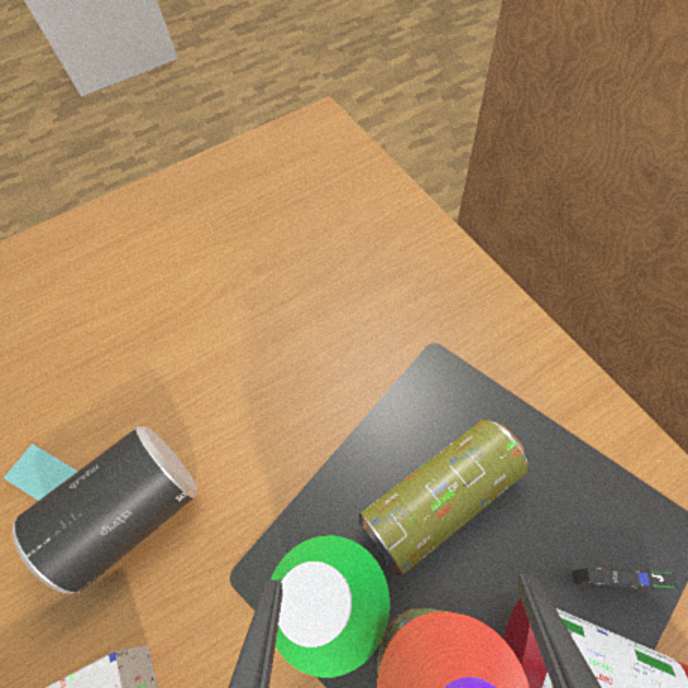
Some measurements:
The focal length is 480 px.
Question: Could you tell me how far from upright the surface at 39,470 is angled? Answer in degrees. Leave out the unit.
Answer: 90

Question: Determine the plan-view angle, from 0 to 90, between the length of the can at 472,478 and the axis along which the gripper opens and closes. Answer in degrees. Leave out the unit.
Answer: 35

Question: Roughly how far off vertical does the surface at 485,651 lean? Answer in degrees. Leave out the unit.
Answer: 26

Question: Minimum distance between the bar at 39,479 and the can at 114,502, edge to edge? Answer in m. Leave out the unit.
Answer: 0.02

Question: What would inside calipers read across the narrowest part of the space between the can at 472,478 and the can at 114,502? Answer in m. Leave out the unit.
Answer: 0.13

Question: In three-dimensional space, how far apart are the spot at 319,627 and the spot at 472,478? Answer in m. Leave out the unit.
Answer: 0.20

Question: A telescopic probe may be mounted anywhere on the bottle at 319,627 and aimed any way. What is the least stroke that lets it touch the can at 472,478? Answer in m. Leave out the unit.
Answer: 0.01

